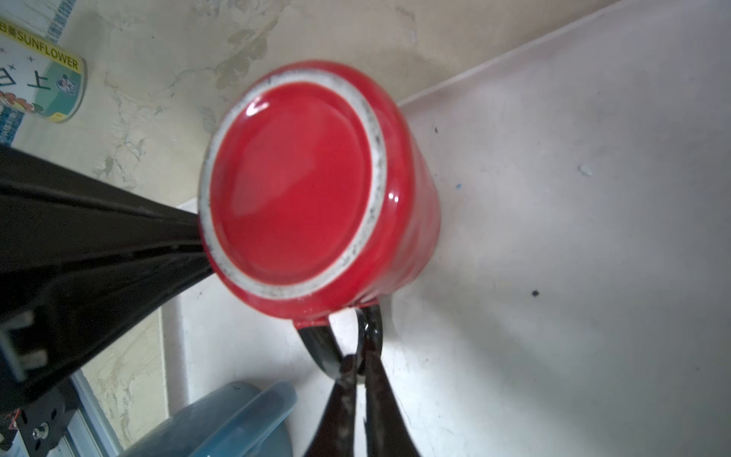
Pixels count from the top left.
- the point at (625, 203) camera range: 119mm
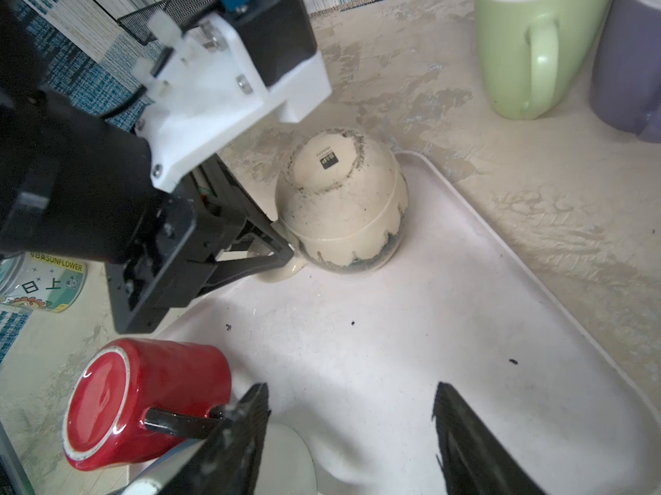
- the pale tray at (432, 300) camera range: 213mm
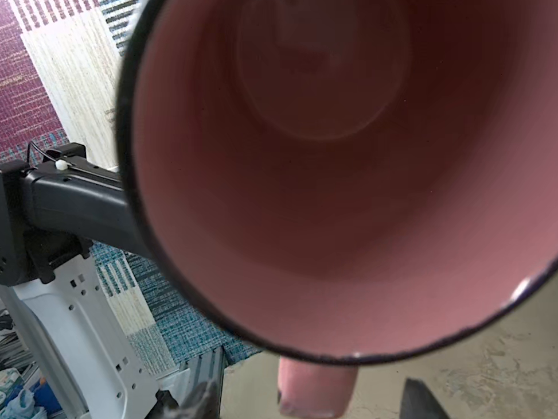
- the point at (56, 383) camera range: 801mm
